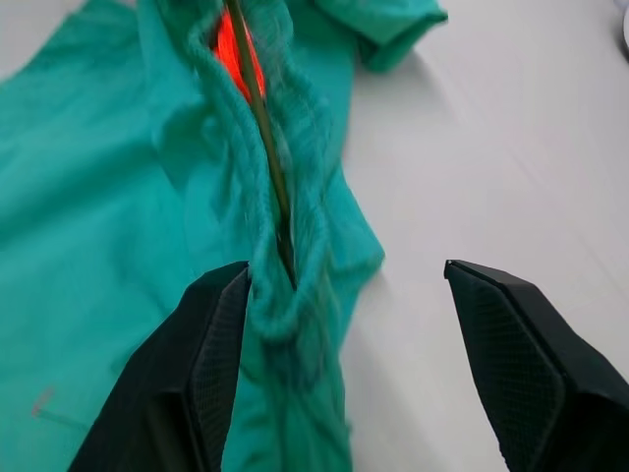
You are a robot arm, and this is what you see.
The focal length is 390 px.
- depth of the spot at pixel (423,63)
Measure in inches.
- 13.3 in
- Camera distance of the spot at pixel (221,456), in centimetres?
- 7.3 cm
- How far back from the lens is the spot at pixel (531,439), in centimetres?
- 6.7 cm
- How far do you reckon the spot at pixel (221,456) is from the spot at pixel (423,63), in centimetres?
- 34.9 cm
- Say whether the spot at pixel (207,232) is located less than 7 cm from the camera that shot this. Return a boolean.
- False
